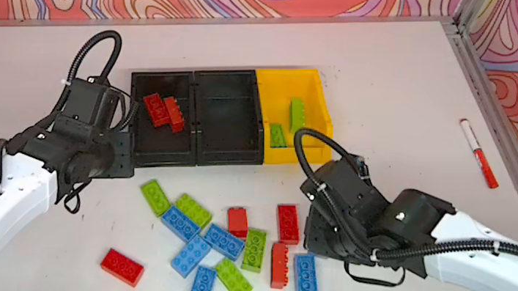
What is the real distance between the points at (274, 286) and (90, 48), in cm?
48.7
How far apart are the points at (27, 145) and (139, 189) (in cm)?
39.9
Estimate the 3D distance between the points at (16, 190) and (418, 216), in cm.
42.8
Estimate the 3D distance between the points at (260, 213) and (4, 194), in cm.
52.2
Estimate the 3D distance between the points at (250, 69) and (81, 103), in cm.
48.5
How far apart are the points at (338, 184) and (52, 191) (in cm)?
32.9
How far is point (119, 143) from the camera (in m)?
0.77
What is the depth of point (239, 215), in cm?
91.1
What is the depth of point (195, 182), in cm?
97.2
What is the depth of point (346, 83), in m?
1.13
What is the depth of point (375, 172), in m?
0.99
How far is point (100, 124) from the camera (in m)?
0.68
